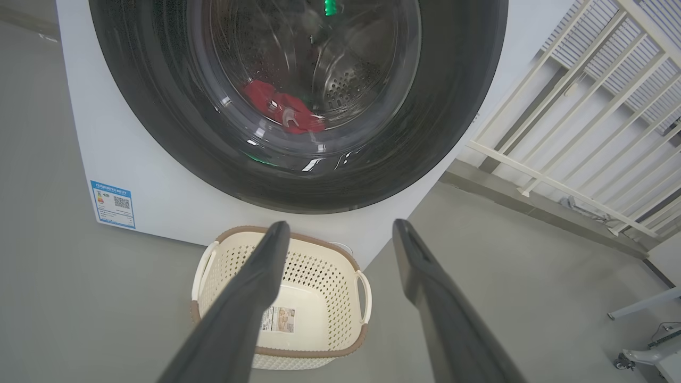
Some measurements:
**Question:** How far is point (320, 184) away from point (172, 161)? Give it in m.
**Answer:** 0.258

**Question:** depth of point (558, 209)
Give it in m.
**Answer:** 1.720

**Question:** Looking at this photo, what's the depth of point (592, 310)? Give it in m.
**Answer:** 1.086

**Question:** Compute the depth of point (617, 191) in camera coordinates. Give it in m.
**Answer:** 1.735

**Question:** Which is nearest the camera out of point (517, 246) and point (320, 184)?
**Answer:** point (320, 184)

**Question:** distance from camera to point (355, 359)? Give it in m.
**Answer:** 0.550

